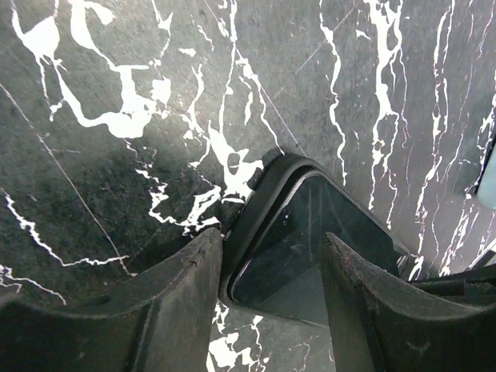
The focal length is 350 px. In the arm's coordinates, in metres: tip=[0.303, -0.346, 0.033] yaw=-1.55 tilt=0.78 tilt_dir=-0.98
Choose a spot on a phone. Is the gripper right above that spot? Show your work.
Phone: pixel (301, 207)
Going straight down, the gripper lands at: (265, 234)
Gap right in the image ≈ 0.021 m
Gap up in the image ≈ 0.006 m
Image right, in the arm's axes = (cos(yaw), sin(yaw)) = (cos(-1.55), sin(-1.55)) = (0.021, -1.000)
Image up, in the arm's axes = (-sin(yaw), cos(yaw)) = (1.000, 0.021)
Move = gap right × image right + gap up × image up = 0.021 × (0.021, -1.000) + 0.006 × (1.000, 0.021) = (0.006, -0.021) m
New position = tip + move = (0.303, -0.346) + (0.006, -0.021) = (0.309, -0.367) m
Distance to move = √(0.006² + (-0.021)²) = 0.022 m
Lined up (within 0.02 m)? 0.022 ≥ 0.02, so no
